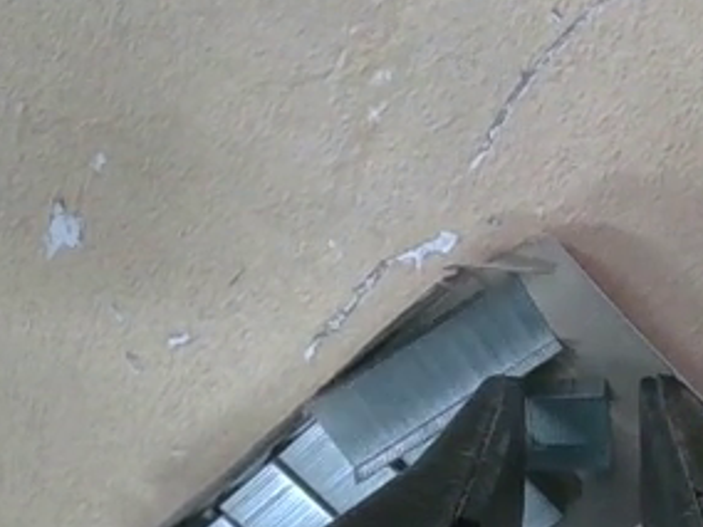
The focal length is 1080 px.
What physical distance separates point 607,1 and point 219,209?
2.47 inches

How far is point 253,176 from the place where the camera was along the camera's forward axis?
0.159 metres

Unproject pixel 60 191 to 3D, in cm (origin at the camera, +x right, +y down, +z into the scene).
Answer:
(-4.0, -1.0, 16.8)

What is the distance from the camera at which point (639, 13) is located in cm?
13.8

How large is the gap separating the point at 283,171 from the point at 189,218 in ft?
0.053

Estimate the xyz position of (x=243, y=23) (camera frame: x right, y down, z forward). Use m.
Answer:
(-0.014, -0.032, 0.153)

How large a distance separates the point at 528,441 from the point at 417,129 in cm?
4.7

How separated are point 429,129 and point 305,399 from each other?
1.82 inches

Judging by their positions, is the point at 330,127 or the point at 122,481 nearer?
the point at 330,127

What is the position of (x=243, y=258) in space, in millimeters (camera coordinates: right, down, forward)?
(-15, -1, 164)

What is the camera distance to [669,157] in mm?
143

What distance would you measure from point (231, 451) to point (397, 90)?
63 millimetres

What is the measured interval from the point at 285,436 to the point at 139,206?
0.040 metres

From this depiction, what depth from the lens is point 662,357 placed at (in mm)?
149

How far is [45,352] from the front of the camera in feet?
0.579

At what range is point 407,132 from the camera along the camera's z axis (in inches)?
5.96

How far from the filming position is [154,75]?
15.8 centimetres

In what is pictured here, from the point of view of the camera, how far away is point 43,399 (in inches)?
7.07

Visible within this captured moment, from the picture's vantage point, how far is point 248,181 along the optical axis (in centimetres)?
16.0
